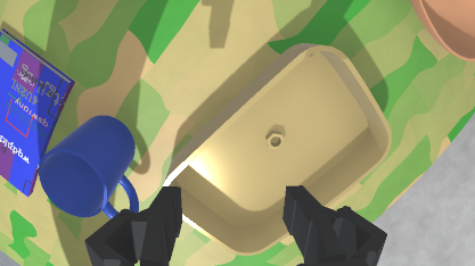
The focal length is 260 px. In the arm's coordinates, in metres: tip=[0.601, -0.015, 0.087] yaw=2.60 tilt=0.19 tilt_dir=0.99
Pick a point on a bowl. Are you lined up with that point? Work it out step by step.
Bowl: at (451, 6)
Where the gripper would land: (227, 135)
Error right in the image ≈ 0.260 m
Error up in the image ≈ 0.174 m
Image right, in the arm's axes = (cos(yaw), sin(yaw)) = (cos(2.60), sin(2.60)) = (-0.857, 0.516)
Image up, in the arm's axes = (-sin(yaw), cos(yaw)) = (-0.516, -0.857)
Move = error right × image right + error up × image up = 0.260 × (-0.857, 0.516) + 0.174 × (-0.516, -0.857) = (-0.313, -0.015) m
Target = tip + move = (0.601, -0.015) + (-0.313, -0.015) = (0.288, -0.030) m
Distance to move = √((-0.313)² + (-0.015)²) = 0.313 m
Lined up (within 0.02 m)? 0.313 ≥ 0.02, so no
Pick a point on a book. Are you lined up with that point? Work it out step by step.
Book: at (17, 110)
Where the gripper would land: (227, 135)
Error right in the image ≈ -0.236 m
Error up in the image ≈ 0.040 m
Image right, in the arm's axes = (cos(yaw), sin(yaw)) = (cos(2.60), sin(2.60)) = (-0.857, 0.516)
Image up, in the arm's axes = (-sin(yaw), cos(yaw)) = (-0.516, -0.857)
Move = error right × image right + error up × image up = -0.236 × (-0.857, 0.516) + 0.040 × (-0.516, -0.857) = (0.182, -0.156) m
Target = tip + move = (0.601, -0.015) + (0.182, -0.156) = (0.783, -0.171) m
Distance to move = √(0.182² + (-0.156)²) = 0.240 m
Lined up (within 0.02 m)? 0.240 ≥ 0.02, so no
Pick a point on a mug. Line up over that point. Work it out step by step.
Mug: at (80, 179)
Where the gripper would land: (227, 135)
Error right in the image ≈ -0.150 m
Error up in the image ≈ -0.032 m
Image right, in the arm's axes = (cos(yaw), sin(yaw)) = (cos(2.60), sin(2.60)) = (-0.857, 0.516)
Image up, in the arm's axes = (-sin(yaw), cos(yaw)) = (-0.516, -0.857)
Move = error right × image right + error up × image up = -0.150 × (-0.857, 0.516) + (-0.032) × (-0.516, -0.857) = (0.145, -0.050) m
Target = tip + move = (0.601, -0.015) + (0.145, -0.050) = (0.746, -0.065) m
Distance to move = √(0.145² + (-0.050)²) = 0.153 m
Lined up before the move (within 0.02 m)? 0.153 ≥ 0.02, so no
